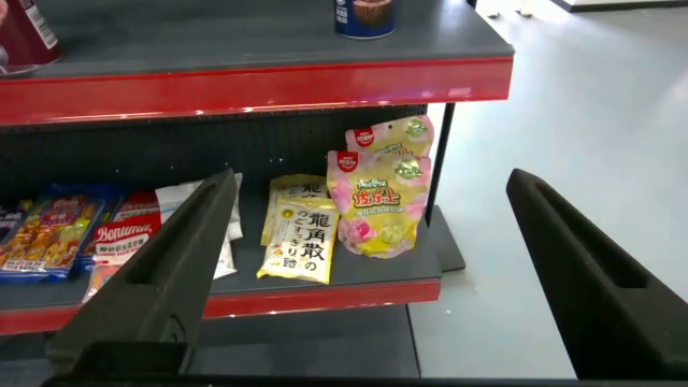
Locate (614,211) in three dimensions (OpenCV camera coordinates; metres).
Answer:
(1.105, 0.061, 1.425)

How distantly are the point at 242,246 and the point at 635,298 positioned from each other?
669mm

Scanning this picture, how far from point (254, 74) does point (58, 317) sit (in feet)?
2.01

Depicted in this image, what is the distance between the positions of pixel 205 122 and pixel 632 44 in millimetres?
2824

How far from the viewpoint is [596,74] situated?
6.733ft

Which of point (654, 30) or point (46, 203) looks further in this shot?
point (654, 30)

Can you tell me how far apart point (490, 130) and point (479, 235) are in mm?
653

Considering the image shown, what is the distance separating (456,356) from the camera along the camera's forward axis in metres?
1.02

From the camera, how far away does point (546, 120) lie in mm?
1773

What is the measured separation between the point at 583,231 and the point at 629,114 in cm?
229.9

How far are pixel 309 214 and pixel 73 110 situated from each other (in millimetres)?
443

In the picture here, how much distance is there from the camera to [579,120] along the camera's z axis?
1788mm

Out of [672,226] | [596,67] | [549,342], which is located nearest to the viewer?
[549,342]

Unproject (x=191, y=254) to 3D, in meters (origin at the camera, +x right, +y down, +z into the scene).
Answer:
(-0.039, 0.015, 0.090)

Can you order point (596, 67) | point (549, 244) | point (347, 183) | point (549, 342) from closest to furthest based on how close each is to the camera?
point (549, 244)
point (347, 183)
point (549, 342)
point (596, 67)

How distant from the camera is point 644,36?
2372mm

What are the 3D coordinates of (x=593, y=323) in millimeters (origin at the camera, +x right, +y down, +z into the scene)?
(59, 30, 82)

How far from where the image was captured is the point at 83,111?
0.33m

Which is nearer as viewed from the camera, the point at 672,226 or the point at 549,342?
the point at 549,342

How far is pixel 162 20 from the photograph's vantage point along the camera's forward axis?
424 millimetres

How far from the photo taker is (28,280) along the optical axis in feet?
2.09

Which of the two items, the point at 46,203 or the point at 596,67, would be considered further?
the point at 596,67

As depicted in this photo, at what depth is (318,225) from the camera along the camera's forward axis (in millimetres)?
696
